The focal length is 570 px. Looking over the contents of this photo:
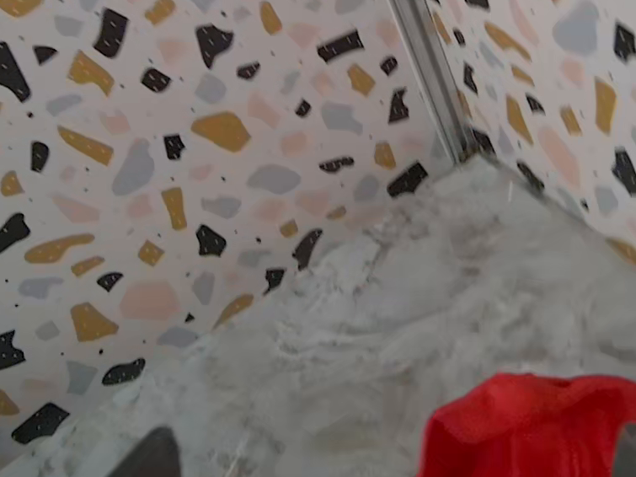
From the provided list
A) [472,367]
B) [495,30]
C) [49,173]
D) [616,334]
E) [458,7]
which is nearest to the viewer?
[616,334]

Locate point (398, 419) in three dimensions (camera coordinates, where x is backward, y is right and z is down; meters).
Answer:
(-0.466, 0.066, 0.127)

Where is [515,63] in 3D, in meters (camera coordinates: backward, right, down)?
(-0.495, 0.186, -0.153)

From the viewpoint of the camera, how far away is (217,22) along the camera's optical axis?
1.913ft

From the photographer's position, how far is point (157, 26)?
0.57 metres

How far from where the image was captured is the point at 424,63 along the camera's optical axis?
2.106 feet

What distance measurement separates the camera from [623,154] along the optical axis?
0.42 m

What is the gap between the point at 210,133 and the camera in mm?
637

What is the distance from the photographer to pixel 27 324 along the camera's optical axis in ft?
2.25

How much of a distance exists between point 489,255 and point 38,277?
18.66 inches

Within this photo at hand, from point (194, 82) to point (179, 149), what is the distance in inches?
2.86

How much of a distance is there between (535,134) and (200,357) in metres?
0.41

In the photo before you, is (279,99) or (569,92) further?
(279,99)

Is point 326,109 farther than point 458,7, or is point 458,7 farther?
point 326,109

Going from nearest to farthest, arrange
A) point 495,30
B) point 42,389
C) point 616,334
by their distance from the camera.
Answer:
point 616,334
point 495,30
point 42,389

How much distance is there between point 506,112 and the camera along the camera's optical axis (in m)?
0.57

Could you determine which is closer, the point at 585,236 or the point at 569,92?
the point at 569,92

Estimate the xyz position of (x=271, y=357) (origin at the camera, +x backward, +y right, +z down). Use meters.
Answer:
(-0.589, -0.040, 0.102)

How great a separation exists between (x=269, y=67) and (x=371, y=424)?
354 mm

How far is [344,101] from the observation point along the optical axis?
0.65 metres

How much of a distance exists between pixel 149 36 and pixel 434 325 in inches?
15.12

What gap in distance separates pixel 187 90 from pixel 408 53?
25.3 centimetres

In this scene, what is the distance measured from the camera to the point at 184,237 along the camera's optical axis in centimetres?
68.5
